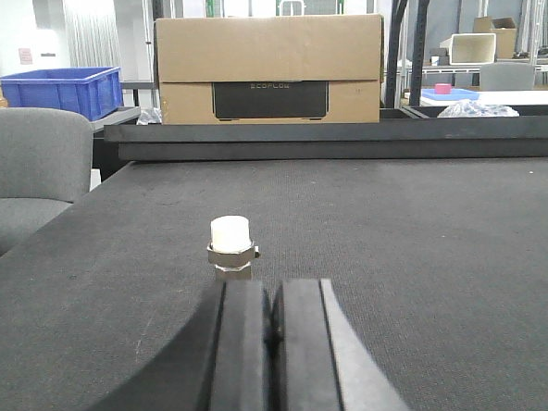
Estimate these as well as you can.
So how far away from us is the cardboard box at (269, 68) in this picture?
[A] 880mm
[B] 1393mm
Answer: [A]
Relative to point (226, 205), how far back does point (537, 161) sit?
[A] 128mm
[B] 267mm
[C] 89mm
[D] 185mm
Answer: [D]
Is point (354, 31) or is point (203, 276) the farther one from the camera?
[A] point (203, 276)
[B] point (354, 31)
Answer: [B]
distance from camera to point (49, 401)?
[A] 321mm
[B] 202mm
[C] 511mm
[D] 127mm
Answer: [A]
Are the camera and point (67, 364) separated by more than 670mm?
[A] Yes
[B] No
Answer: [B]
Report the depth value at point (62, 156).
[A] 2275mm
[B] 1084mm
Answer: [B]
